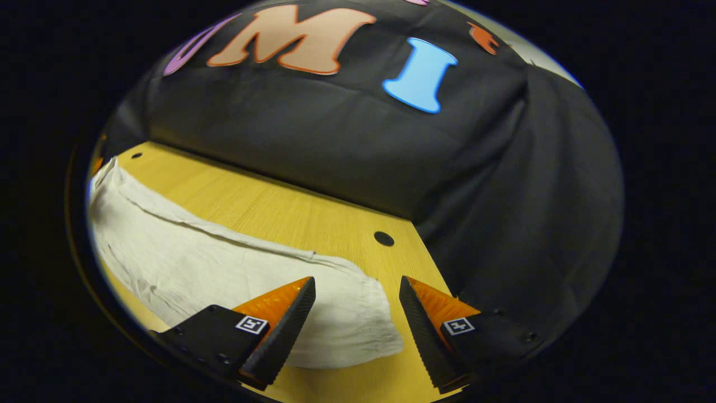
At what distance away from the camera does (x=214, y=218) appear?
23.2cm

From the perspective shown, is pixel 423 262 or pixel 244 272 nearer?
pixel 244 272

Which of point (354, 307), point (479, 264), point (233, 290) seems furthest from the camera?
point (479, 264)

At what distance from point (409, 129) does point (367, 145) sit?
12.2 cm

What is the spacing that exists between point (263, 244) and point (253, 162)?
0.267 meters

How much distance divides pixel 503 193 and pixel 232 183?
0.870m

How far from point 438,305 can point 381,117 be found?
41.4cm

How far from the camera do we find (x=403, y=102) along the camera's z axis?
355 mm

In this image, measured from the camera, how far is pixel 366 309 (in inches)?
8.32

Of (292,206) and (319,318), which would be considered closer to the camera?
(319,318)

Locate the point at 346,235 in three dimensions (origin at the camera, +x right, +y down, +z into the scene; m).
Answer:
(-0.027, 0.073, 0.377)

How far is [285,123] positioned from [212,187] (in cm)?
22.7

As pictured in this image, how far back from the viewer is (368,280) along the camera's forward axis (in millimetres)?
269

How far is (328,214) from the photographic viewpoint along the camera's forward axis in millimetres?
423

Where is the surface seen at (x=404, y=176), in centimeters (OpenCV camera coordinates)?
(12.5, -9.2, 47.8)

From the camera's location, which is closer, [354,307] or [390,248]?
[354,307]

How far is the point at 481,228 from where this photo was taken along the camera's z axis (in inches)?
22.76

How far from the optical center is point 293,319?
8.3 cm

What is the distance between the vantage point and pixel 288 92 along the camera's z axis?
0.289m

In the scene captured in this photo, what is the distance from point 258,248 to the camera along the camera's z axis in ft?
0.759

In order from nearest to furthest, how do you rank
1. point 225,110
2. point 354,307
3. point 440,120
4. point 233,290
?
point 233,290 < point 354,307 < point 225,110 < point 440,120

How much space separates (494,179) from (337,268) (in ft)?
2.198

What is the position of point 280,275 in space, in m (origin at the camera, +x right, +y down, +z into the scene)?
(-0.106, 0.106, 0.208)
